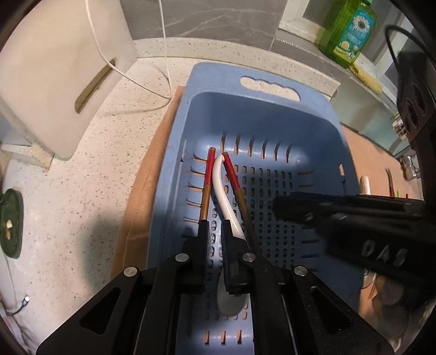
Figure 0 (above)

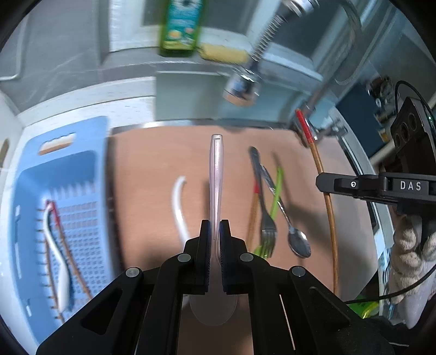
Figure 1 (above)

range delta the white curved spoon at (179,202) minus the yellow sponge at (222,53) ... -10 cm
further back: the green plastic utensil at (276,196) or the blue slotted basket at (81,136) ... The green plastic utensil
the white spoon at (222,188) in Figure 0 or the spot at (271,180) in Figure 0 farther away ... The spot at (271,180) in Figure 0
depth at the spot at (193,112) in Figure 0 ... 15 cm
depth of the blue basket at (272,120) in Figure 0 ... 17 cm
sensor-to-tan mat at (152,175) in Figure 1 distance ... 23 cm
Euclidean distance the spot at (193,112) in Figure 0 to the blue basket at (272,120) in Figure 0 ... 9 cm
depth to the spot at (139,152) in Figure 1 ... 24 cm
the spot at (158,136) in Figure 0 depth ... 21 cm
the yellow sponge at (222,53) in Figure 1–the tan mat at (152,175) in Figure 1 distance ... 33 cm
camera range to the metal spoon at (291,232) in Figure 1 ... 23 cm
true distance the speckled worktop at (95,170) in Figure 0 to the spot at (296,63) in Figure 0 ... 42 cm
